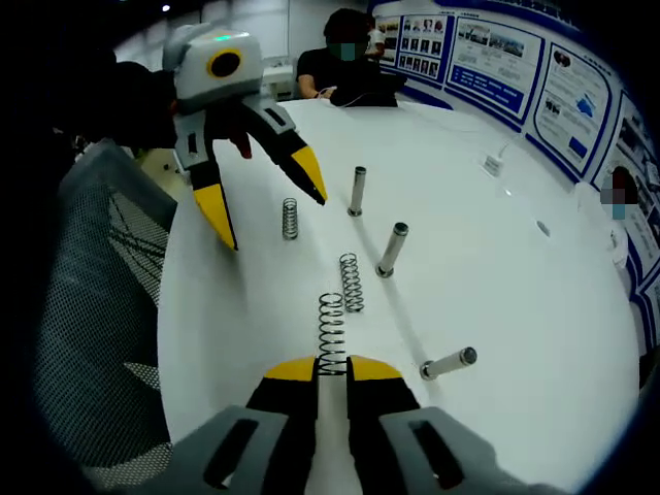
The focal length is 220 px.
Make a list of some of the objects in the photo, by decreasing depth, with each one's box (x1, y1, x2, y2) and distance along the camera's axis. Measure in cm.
1. silver metal pin: [348, 166, 366, 217], 23.3 cm
2. silver metal pin: [376, 223, 408, 278], 18.7 cm
3. silver metal pin: [420, 346, 477, 381], 9.7 cm

